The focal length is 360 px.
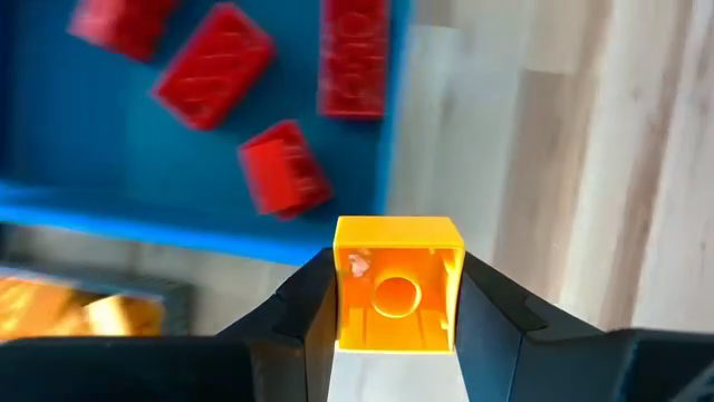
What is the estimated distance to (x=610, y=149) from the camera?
8.30 inches

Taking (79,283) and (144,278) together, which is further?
(144,278)

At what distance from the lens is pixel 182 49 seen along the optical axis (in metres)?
0.223

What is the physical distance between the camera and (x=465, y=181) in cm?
21.8

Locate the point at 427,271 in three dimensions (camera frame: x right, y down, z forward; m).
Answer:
(0.017, 0.017, 0.092)

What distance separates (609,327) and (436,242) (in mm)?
198

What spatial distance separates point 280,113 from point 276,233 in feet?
0.253

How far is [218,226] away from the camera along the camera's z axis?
0.642 feet

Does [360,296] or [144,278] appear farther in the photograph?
[144,278]

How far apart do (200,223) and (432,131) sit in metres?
0.143

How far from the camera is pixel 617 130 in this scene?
210 mm

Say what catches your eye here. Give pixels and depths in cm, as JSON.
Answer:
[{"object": "block", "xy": [398, 284], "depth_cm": 9.3}]

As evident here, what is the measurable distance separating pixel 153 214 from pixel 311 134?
10.1 cm

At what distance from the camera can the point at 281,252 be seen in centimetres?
16.7

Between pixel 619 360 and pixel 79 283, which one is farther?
pixel 79 283

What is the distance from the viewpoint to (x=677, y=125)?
0.680 feet

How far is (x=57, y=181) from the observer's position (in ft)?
0.768

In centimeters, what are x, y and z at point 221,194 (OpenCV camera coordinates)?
(-8.7, -0.6, 22.8)
